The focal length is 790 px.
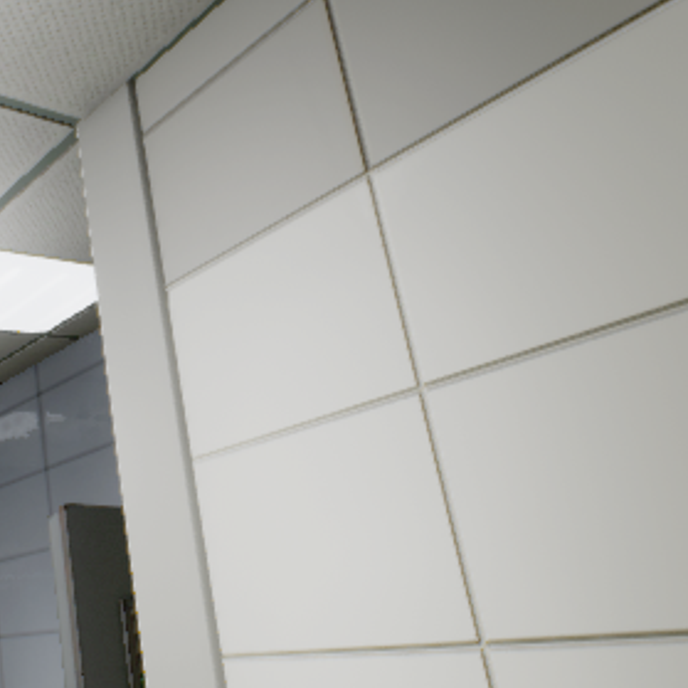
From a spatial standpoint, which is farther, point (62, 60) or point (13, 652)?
point (13, 652)

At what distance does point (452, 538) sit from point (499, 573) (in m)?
0.11

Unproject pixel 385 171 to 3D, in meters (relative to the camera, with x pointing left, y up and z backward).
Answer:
(-0.08, 0.38, -1.77)

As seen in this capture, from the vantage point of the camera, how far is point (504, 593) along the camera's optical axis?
1.54m

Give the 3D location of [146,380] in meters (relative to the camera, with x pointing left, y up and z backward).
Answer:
(0.57, -0.11, -2.18)

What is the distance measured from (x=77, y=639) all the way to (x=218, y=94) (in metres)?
1.56

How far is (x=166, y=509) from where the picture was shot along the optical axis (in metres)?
2.10

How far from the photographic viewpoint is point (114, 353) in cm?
229

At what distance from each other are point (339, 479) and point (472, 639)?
1.38 feet

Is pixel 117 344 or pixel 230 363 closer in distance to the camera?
pixel 230 363

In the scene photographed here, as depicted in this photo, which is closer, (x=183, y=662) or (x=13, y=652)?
(x=183, y=662)

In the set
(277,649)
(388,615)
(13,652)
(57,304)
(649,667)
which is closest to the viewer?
(649,667)

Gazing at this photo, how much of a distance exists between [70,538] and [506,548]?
50.2 inches

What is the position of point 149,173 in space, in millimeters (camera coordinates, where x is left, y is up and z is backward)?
(595, 511, -2297)

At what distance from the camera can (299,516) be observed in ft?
6.07

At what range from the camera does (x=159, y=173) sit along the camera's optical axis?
227 centimetres

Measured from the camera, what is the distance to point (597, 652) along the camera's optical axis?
143cm

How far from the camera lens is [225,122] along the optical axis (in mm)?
2101

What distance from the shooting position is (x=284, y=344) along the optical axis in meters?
1.92

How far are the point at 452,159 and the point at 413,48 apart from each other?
282mm

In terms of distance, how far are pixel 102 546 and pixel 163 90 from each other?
140cm

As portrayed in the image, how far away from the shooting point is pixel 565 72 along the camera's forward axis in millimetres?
1532

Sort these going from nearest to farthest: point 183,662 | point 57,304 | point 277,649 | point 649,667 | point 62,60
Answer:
point 649,667 → point 277,649 → point 183,662 → point 62,60 → point 57,304
